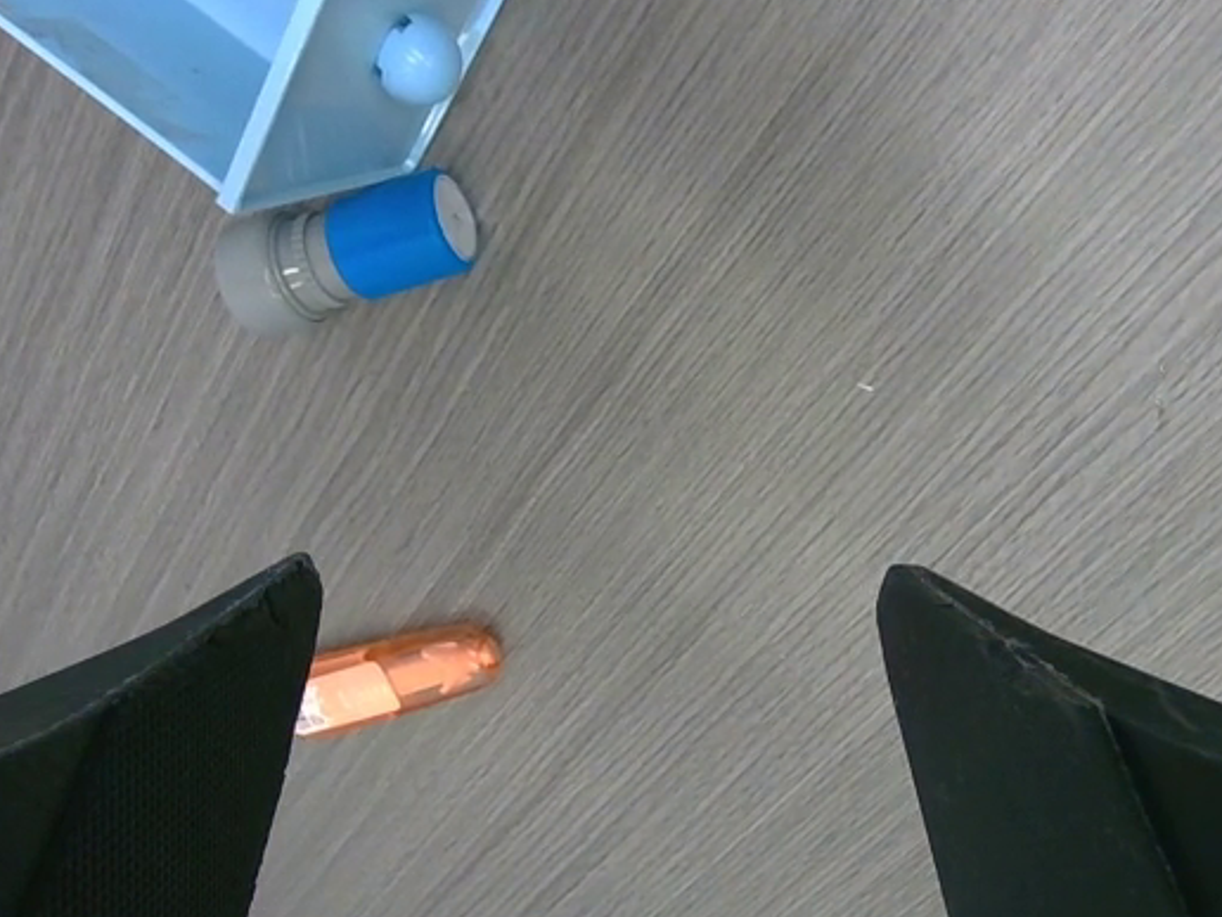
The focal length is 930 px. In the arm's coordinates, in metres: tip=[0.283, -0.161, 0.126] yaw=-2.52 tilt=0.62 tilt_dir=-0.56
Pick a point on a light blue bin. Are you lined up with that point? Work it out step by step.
Light blue bin: pixel (226, 15)
Where the gripper would land if it went straight down: (722, 405)
Error right in the image ≈ -0.136 m
Error up in the image ≈ 0.101 m
Image right, in the arm's axes = (cos(yaw), sin(yaw)) = (cos(-2.52), sin(-2.52)) = (-0.813, -0.582)
Image up, in the arm's axes = (-sin(yaw), cos(yaw)) = (0.582, -0.813)
Move = error right × image right + error up × image up = -0.136 × (-0.813, -0.582) + 0.101 × (0.582, -0.813) = (0.169, -0.003) m
New position = tip + move = (0.283, -0.161) + (0.169, -0.003) = (0.452, -0.164) m
Length of the move = √(0.169² + (-0.003)²) = 0.169 m
Lined up (within 0.02 m)? 0.169 ≥ 0.02, so no
